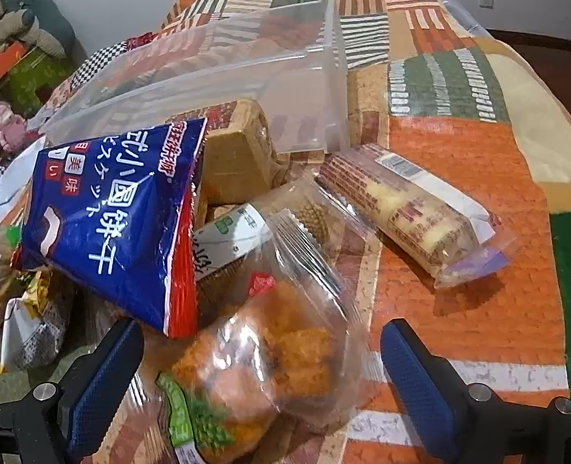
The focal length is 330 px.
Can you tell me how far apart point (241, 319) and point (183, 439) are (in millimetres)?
46

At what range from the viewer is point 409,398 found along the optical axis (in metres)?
0.083

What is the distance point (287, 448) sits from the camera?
0.108 meters

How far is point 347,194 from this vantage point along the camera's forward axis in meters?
0.181

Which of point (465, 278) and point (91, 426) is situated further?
point (465, 278)

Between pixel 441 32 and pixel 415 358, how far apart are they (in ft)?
1.589

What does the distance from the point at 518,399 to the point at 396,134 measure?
0.188 m

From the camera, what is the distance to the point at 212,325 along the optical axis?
0.110 m

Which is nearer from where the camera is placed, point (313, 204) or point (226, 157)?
point (313, 204)

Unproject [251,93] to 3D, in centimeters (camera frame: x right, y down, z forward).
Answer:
(-2.0, -8.4, 19.1)

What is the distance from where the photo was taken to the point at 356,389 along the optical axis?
117mm

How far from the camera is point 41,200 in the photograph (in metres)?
0.103

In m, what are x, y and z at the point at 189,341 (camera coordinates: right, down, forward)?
(-0.033, 0.038, 0.108)

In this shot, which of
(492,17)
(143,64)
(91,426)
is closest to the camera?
(91,426)

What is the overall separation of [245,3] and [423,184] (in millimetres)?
585

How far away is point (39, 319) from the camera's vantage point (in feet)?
0.450

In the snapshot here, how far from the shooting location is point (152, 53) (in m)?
0.315

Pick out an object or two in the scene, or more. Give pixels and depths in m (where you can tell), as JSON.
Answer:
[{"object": "blue snack bag", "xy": [119, 224], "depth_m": 0.107}, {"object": "storage box", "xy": [270, 57]}]
